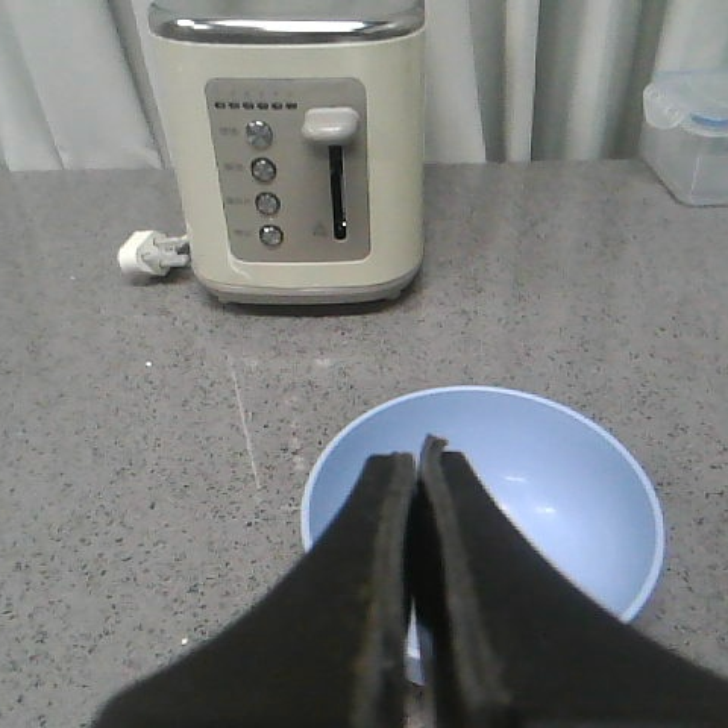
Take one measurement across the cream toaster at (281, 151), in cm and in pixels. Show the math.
True span ~ 14.2 cm
Endpoints: (170, 151), (422, 153)
Span in the image = sqrt((422 - 170)**2 + (153 - 151)**2) = 252 px
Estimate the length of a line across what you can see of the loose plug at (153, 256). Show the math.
True span ~ 3.3 cm
Endpoints: (153, 231), (153, 279)
Span in the image = 279 - 231 = 48 px
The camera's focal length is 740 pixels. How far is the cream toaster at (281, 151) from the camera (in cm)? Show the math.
Distance from the camera = focal length * true span / span in the image = 740 * 14.2 / 252 = 41.7 cm
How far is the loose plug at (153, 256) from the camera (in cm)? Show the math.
Distance from the camera = focal length * true span / span in the image = 740 * 3.3 / 48 = 50.9 cm
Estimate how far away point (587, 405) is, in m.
0.409
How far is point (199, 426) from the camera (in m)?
0.395
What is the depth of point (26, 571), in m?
0.323
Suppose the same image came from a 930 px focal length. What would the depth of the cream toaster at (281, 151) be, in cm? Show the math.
Distance from the camera = focal length * true span / span in the image = 930 * 14.2 / 252 = 52.4 cm
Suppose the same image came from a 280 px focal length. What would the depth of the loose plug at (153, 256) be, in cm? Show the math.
Distance from the camera = focal length * true span / span in the image = 280 * 3.3 / 48 = 19.2 cm
